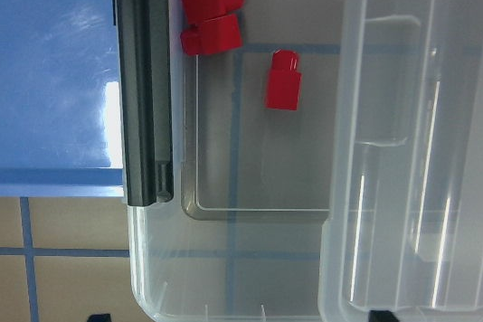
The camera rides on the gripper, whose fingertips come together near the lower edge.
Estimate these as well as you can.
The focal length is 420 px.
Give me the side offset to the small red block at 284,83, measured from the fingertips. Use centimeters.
For the small red block at 284,83: 6.6 cm to the right.
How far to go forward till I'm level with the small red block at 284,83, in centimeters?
The small red block at 284,83: 26.4 cm.
